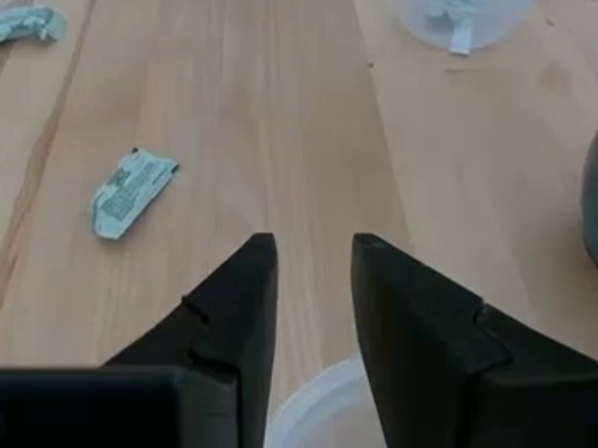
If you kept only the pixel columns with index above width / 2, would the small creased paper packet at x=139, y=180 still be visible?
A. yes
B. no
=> B
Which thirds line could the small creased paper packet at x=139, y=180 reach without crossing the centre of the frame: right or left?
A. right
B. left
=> B
